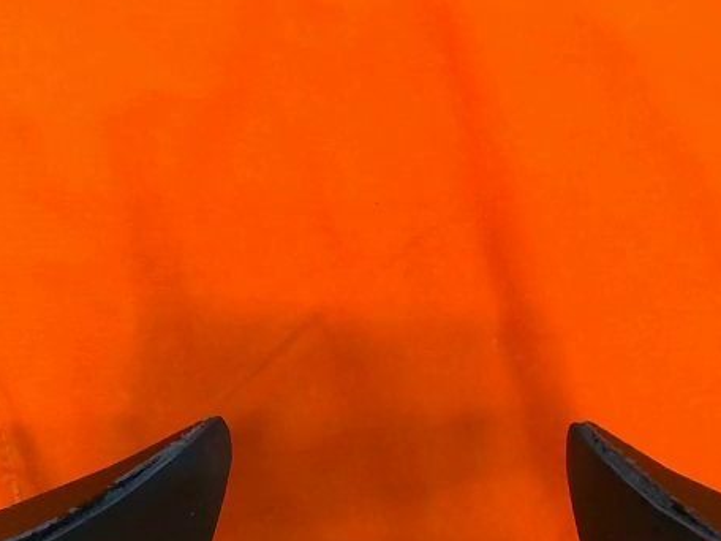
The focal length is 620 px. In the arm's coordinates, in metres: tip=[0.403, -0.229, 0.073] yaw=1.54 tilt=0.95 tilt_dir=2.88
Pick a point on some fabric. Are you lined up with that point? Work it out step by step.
Fabric: pixel (403, 223)
Spot straight below the gripper: (354, 419)
Offset right in the image ≈ 0.015 m
Offset up in the image ≈ 0.063 m
Image right, in the arm's axes = (cos(yaw), sin(yaw)) = (cos(1.54), sin(1.54)) = (0.031, 1.000)
Image up, in the arm's axes = (-sin(yaw), cos(yaw)) = (-1.000, 0.031)
Move = offset right × image right + offset up × image up = 0.015 × (0.031, 1.000) + 0.063 × (-1.000, 0.031) = (-0.063, 0.017) m
New position = tip + move = (0.403, -0.229) + (-0.063, 0.017) = (0.340, -0.212) m
Length of the move = √((-0.063)² + 0.017²) = 0.065 m
Lined up (within 0.02 m)? 0.065 ≥ 0.02, so no
